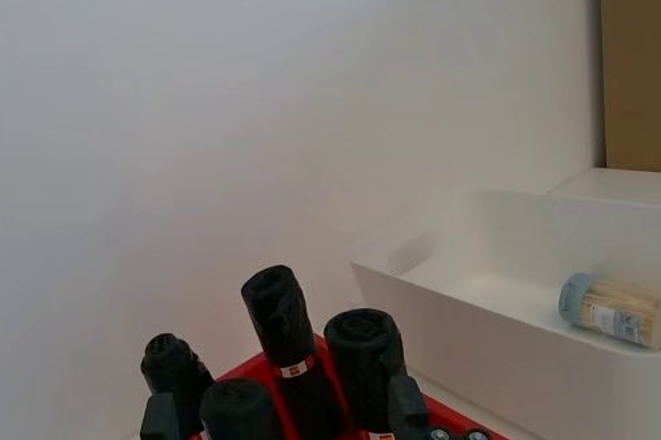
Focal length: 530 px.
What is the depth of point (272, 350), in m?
0.407
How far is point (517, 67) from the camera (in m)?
0.706
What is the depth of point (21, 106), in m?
0.438
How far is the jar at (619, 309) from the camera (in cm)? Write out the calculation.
Real size ≈ 4.7 cm
Endpoints: (612, 337), (626, 286)
Apparent size = sqrt((626 - 612)^2 + (337 - 286)^2) = 53 px
Distance from the camera = focal length * real size / apparent size = 530 * 4.7 / 53 = 47.0 cm
